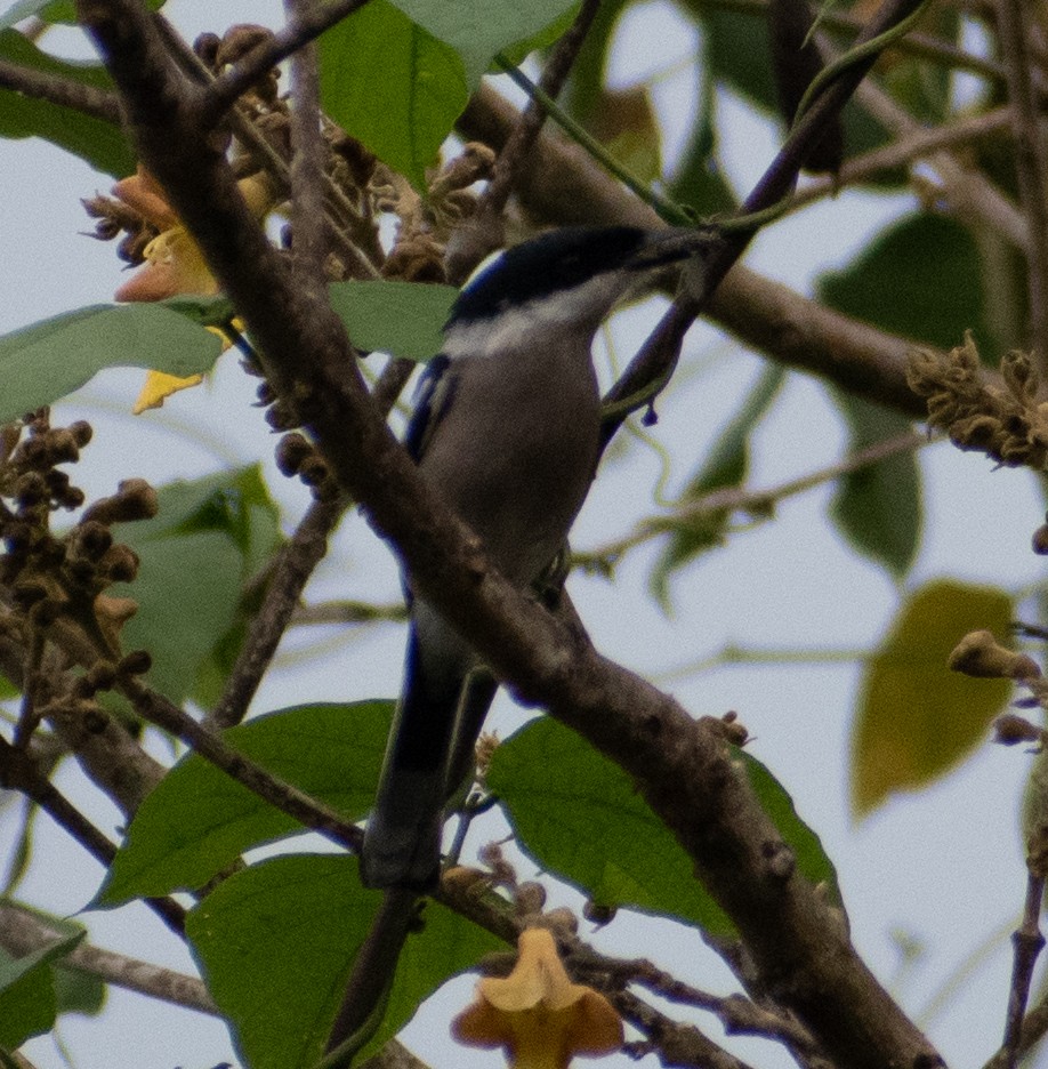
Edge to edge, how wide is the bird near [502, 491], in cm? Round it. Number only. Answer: 3
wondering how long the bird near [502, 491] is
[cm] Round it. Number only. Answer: 14
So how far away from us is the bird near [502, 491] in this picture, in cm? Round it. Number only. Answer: 55
